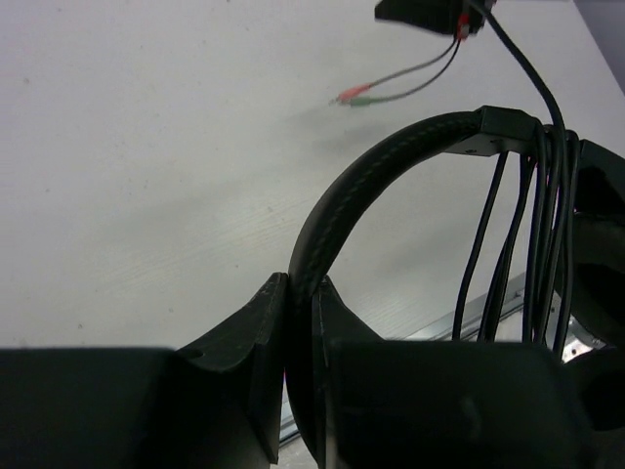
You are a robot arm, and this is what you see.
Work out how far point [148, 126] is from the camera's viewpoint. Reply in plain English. Approximately 17.5 in.
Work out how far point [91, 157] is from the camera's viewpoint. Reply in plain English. Approximately 16.8 in.
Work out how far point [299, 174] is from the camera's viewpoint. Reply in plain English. Approximately 18.5 in.
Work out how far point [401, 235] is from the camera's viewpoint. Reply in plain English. Approximately 19.0 in.
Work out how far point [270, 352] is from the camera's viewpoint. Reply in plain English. Approximately 3.6 in.
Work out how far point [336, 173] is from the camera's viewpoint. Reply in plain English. Approximately 18.9 in.
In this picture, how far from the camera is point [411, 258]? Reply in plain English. The camera is 18.9 in from point [411, 258].
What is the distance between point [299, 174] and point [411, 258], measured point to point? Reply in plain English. Around 6.9 in, point to point.
